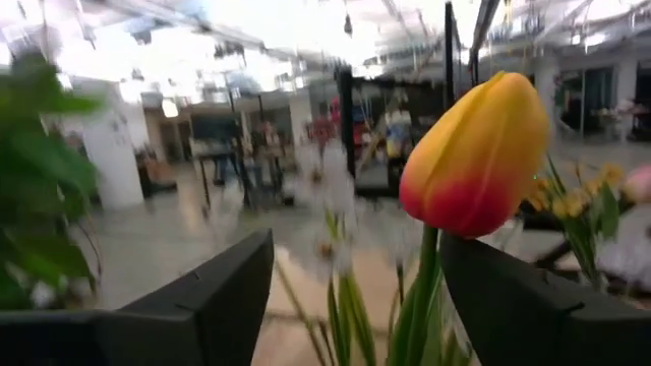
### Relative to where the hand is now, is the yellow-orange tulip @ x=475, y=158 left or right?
right

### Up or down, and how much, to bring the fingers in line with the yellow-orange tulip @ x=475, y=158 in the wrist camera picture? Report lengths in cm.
3 up

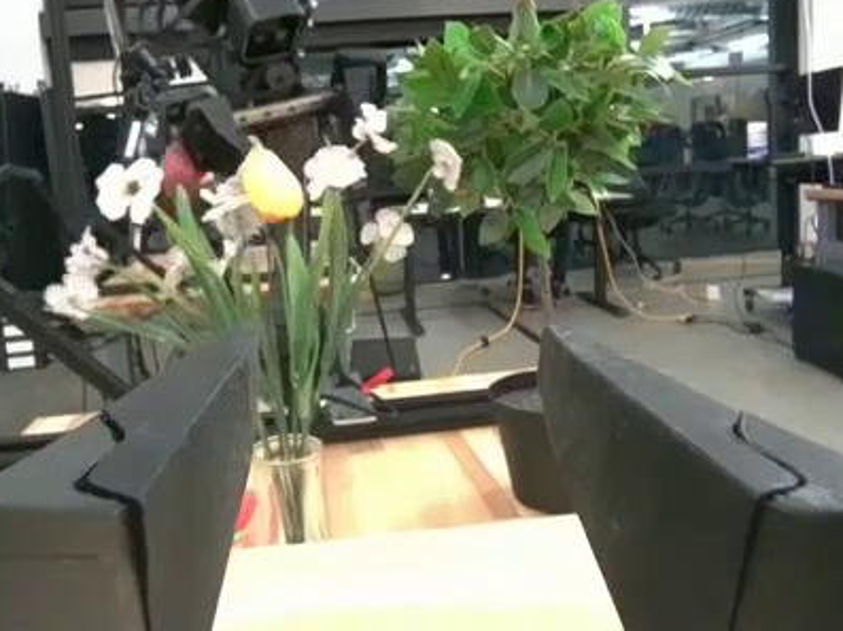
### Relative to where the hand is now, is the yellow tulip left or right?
left

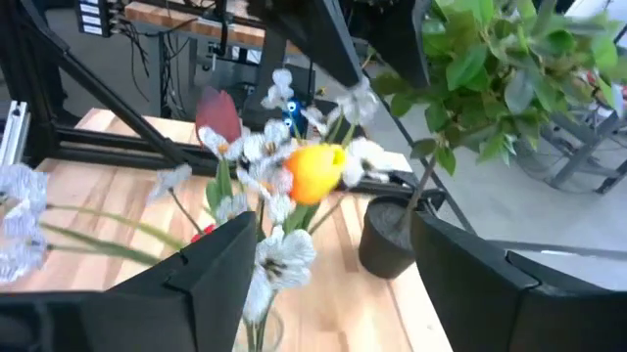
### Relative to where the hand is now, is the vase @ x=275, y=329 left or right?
left

